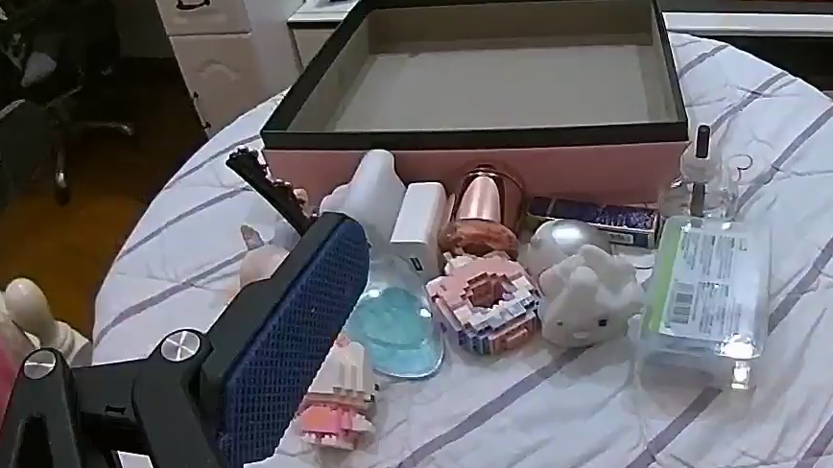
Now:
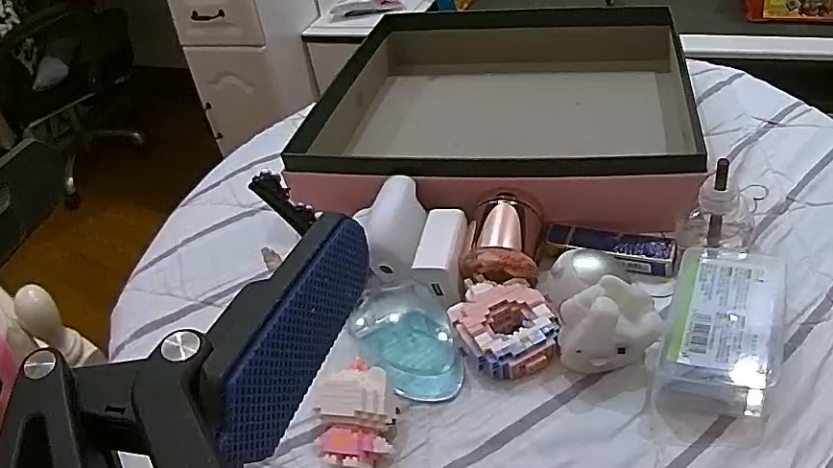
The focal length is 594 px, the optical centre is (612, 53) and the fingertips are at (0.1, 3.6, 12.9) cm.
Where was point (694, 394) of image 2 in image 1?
[678, 366]
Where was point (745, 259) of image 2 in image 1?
[728, 228]
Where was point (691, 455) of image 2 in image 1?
[676, 429]
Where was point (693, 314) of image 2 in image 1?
[675, 283]
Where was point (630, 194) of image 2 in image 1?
[610, 164]
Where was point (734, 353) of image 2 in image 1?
[718, 323]
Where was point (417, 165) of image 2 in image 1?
[397, 139]
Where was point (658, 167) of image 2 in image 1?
[639, 136]
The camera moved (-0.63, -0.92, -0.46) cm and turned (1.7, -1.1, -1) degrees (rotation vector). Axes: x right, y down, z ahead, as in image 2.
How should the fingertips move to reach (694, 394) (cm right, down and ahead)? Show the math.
Same point in image 1: (678, 366)
Lens distortion: too large to triangulate
Depth ≈ 24.4 cm
Right of the camera ≈ 3.8 cm
Down from the camera ≈ 16.1 cm
From the fingertips = (right, down, depth) - fingertips = (3.8, 16.1, 24.4) - (0.1, 3.6, 12.9) = (3.7, 12.5, 11.5) cm
If I closed now, would that point be between the fingertips? no
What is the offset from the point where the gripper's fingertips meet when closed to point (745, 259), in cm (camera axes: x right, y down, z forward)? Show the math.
Same point in image 1: (728, 228)
Lens distortion: too large to triangulate
Depth ≈ 30.2 cm
Right of the camera ≈ 7.2 cm
Down from the camera ≈ 11.2 cm
From the fingertips = (right, down, depth) - fingertips = (7.2, 11.2, 30.2) - (0.1, 3.6, 12.9) = (7.1, 7.6, 17.3) cm
If I closed now, would that point be between the fingertips? no
